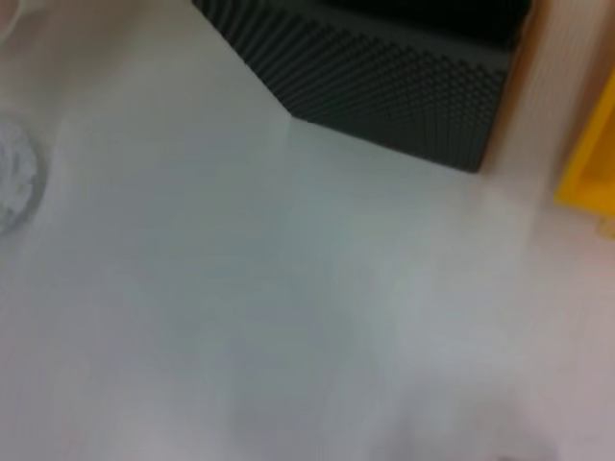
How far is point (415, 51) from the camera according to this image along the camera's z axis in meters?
0.107

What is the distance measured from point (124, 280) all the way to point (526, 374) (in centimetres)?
14.7

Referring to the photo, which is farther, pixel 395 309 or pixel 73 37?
pixel 73 37

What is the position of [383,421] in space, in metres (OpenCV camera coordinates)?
(0.023, 0.063, 0.196)

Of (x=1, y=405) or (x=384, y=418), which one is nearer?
(x=384, y=418)

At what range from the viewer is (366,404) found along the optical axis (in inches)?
7.78

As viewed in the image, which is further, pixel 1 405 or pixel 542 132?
pixel 1 405

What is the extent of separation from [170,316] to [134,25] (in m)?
0.116

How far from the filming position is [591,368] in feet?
0.601

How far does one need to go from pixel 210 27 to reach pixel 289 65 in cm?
9.1

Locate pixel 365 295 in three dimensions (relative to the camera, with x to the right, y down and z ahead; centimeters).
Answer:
(1.8, 2.2, 20.1)

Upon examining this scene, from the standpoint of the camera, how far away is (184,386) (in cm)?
21.3

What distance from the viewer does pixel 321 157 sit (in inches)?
8.25

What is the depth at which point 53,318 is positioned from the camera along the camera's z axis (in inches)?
8.96

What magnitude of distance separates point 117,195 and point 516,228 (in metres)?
0.147

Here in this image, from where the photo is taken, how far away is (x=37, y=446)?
8.82 inches

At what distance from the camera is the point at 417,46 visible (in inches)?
4.12
